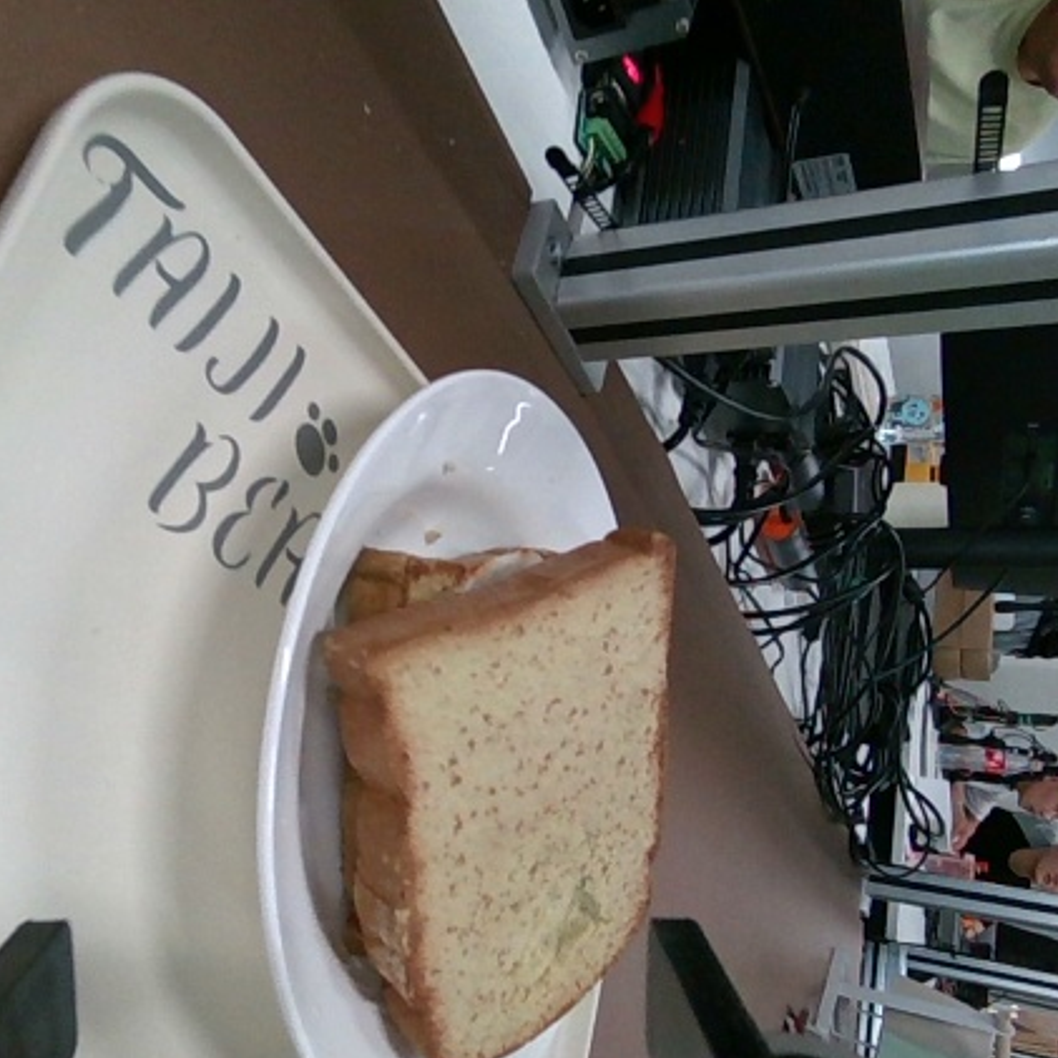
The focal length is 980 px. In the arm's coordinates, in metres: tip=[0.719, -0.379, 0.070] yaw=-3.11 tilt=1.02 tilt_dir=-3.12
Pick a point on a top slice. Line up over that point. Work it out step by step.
Top slice: pixel (518, 825)
Spot straight below the gripper: (78, 858)
Error right in the image ≈ 0.102 m
Error up in the image ≈ -0.016 m, ignoring height (the point only appears above the landing spot because of the viewpoint)
Image right, in the arm's axes = (cos(yaw), sin(yaw)) = (cos(-3.11), sin(-3.11)) = (-1.000, -0.032)
Image up, in the arm's axes = (-sin(yaw), cos(yaw)) = (0.032, -1.000)
Move = error right × image right + error up × image up = 0.102 × (-1.000, -0.032) + (-0.016) × (0.032, -1.000) = (-0.103, 0.013) m
Goal = tip + move = (0.719, -0.379) + (-0.103, 0.013) = (0.616, -0.366) m
Length of the move = √((-0.103)² + 0.013²) = 0.104 m
Lined up before moving (within 0.02 m)? 0.104 ≥ 0.02, so no
